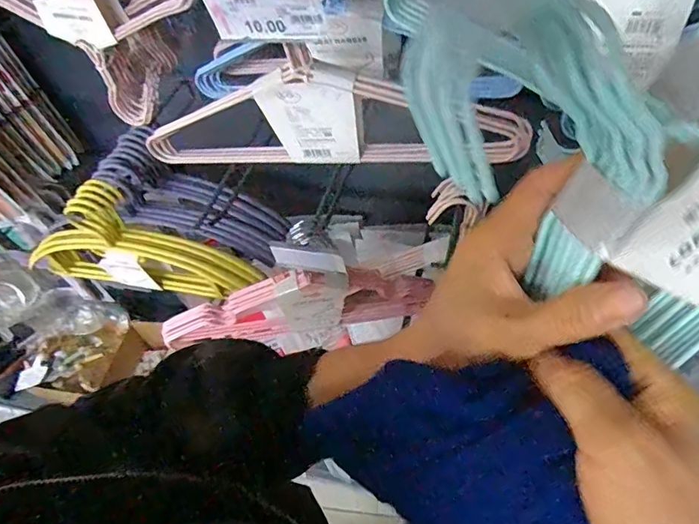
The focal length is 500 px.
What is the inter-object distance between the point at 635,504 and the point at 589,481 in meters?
0.02

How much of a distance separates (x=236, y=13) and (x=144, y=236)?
46.2cm

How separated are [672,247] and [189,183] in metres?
0.72

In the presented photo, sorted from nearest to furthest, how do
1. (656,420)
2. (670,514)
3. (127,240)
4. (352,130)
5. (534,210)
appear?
(670,514), (656,420), (534,210), (352,130), (127,240)

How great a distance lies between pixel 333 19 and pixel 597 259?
44.9 cm

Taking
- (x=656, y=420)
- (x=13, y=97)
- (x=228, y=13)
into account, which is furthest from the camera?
(x=13, y=97)

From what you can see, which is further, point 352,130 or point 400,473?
point 352,130

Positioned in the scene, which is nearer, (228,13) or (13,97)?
(228,13)

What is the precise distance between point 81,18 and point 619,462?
64.3 cm

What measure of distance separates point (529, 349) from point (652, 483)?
2.74 inches

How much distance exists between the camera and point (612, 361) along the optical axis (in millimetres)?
205

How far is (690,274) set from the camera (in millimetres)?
209

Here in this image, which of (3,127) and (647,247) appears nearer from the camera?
(647,247)

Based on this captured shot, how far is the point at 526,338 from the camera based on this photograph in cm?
21.1

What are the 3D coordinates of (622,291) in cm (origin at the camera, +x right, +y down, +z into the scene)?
(10.8, 1.2, 19.0)

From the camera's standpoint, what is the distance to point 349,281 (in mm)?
678

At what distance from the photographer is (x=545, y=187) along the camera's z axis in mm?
222

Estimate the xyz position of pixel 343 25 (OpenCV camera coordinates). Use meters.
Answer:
(-0.005, -0.256, 0.554)

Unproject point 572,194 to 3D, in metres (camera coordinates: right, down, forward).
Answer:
(0.101, -0.030, 0.220)

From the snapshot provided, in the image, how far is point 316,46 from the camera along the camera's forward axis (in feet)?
1.83

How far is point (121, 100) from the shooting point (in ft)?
2.13

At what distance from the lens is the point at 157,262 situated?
78.2 cm

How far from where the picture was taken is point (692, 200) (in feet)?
0.60
